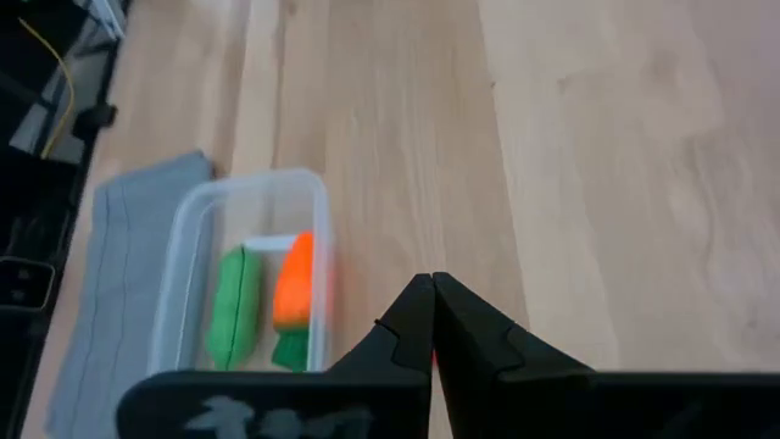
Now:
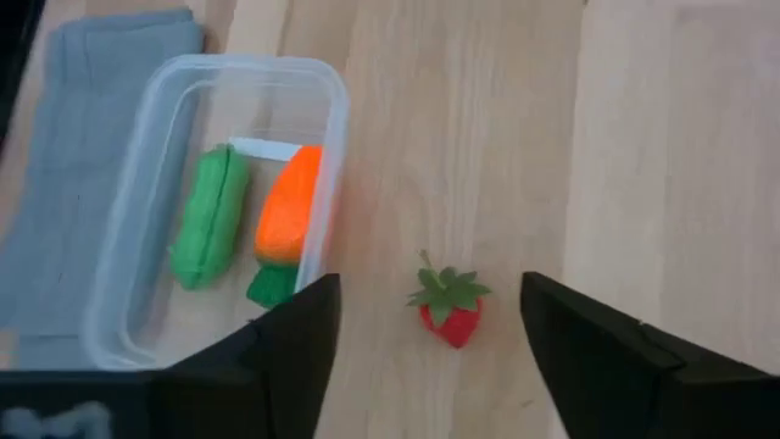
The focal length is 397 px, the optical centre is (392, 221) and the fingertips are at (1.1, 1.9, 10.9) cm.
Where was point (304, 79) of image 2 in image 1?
[293, 184]
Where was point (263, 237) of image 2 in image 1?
[279, 311]
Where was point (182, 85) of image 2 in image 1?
[201, 207]
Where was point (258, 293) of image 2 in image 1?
[282, 356]
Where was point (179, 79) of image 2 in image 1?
[198, 203]
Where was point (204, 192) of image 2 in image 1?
[227, 285]
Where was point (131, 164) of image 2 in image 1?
[170, 271]
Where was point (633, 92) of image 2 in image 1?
[544, 147]
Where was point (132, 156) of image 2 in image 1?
[170, 265]
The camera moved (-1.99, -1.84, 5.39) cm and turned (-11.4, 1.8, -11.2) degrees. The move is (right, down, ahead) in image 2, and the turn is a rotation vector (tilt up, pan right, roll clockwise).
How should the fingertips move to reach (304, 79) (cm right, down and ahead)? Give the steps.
In image 1: (293, 184)
Lens distortion: small, but there's too little parallax to triangulate reliably
Estimated depth ≈ 20.9 cm
Right of the camera = (x - centre x) · depth / focal length = (304 - 392) · 20.9 / 397 = -4.6 cm
Down from the camera = (y - centre y) · depth / focal length = (79 - 221) · 20.9 / 397 = -7.5 cm
Offset = (right, down, depth) - fingertips = (-4.6, -7.5, 20.9) - (1.1, 1.9, 10.9) = (-5.7, -9.4, 10.0) cm
Between the fingers? no
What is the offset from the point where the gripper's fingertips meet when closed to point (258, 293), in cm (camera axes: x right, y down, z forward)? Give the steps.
In image 1: (282, 356)
Lens distortion: small
With the camera's turn undone = (282, 356) rotated by (11.4, -1.8, 11.2) degrees = (257, 250)
Parallax in y = 250 - 293 = -43 px
Pixels from centre = 250 - 221 = 29 px
Depth = (focal length · move down - pixels from centre · move ahead) / parallax = (397 · (-1.84) - 29 · 5.39) / (-43) = (-730.48 - 156.31) / (-43) = -886.79 / (-43) = 20.6 cm
Right of the camera = (x - centre x) · depth / focal length = (258 - 392) · 20.6 / 397 = -7.0 cm
Down from the camera = (y - centre y) · depth / focal length = (293 - 221) · 20.6 / 397 = 3.7 cm
Offset = (right, down, depth) - fingertips = (-7.0, 3.7, 20.6) - (1.1, 1.9, 10.9) = (-8.1, 1.8, 9.7) cm
Between the fingers? no
